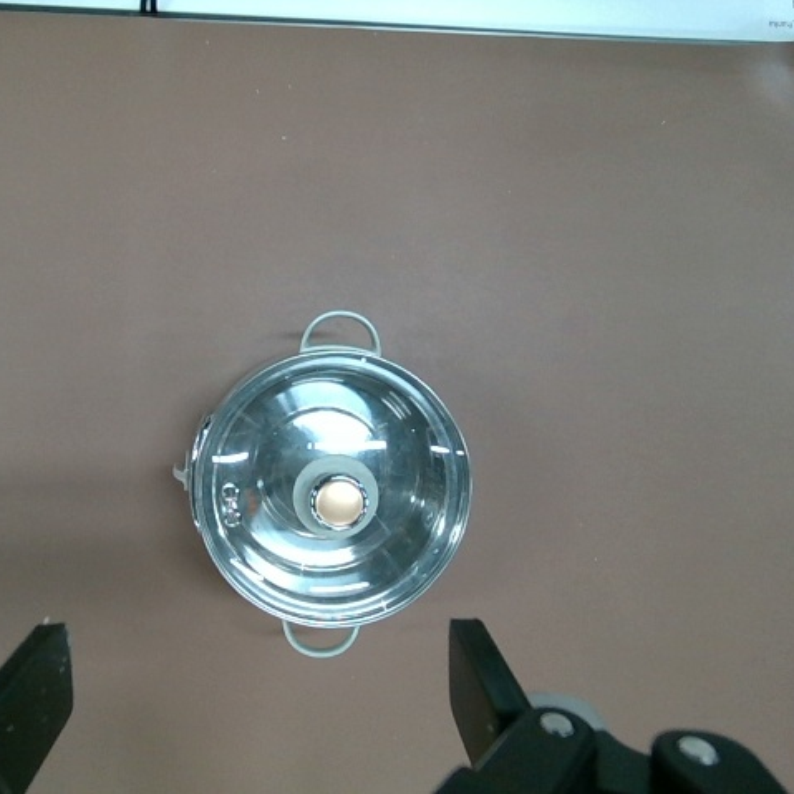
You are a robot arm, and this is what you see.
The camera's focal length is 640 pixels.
Question: I want to know the distance between the gripper fingertips and the pot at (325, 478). (in millimeters)
Answer: 349 millimetres

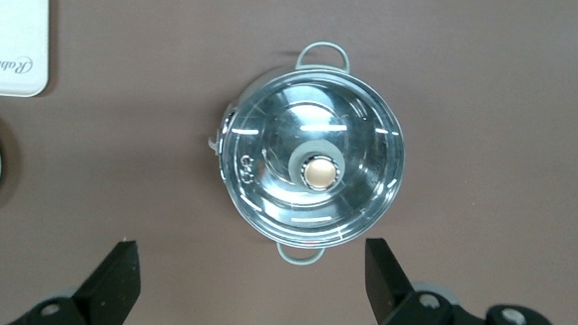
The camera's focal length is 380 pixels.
Question: I want to know the distance between the gripper fingertips and the pot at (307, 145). (in millimeters)
Answer: 319 millimetres

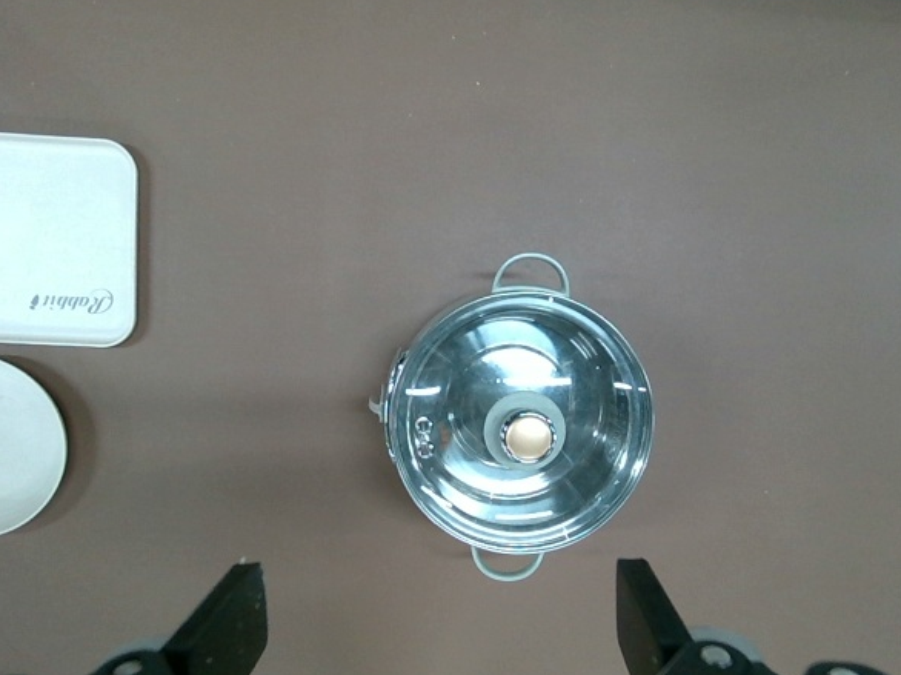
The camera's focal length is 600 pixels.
Question: I want to know the distance between the gripper fingertips and the pot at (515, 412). (in millimeters)
Answer: 337 millimetres

